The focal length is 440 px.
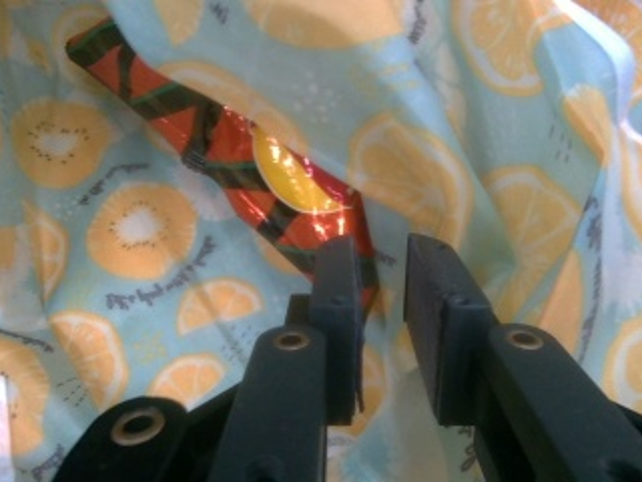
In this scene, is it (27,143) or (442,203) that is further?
(27,143)

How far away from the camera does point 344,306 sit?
3.04 inches

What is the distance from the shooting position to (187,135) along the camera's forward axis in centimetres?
14.7

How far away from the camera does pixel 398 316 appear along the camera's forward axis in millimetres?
145

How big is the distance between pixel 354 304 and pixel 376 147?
67 millimetres

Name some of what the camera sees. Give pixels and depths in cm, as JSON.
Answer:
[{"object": "red wrapped bar", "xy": [245, 165], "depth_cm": 14.2}]

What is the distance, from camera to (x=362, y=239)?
0.131 metres

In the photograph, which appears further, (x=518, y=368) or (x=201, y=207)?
(x=201, y=207)

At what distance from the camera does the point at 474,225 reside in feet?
0.370

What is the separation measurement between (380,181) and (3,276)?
0.149 metres

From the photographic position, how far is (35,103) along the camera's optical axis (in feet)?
0.660

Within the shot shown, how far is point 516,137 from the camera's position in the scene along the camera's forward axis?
0.112 metres

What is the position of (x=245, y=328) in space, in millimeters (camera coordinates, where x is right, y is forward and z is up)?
(-28, 168, -33)

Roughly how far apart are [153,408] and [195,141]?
0.326 feet

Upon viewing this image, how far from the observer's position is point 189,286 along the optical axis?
176mm

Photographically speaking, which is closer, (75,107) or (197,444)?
(197,444)

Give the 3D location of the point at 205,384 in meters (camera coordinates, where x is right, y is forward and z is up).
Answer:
(-0.042, 0.160, -0.052)

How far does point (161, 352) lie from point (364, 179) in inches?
3.98
